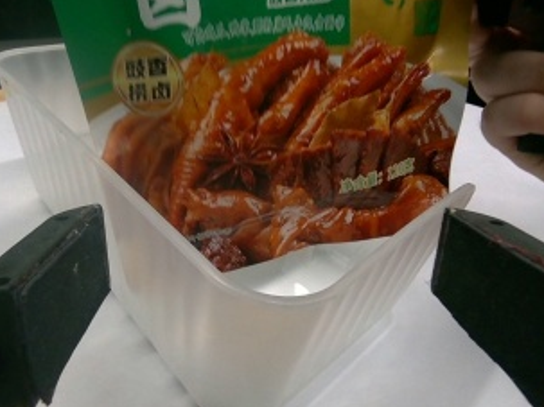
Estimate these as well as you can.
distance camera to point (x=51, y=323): 6.7 cm.
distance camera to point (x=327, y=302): 11.7 cm.
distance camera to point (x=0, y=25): 133.4 cm.
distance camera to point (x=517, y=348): 8.0 cm.
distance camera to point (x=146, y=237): 13.0 cm.
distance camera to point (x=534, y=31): 18.6 cm.
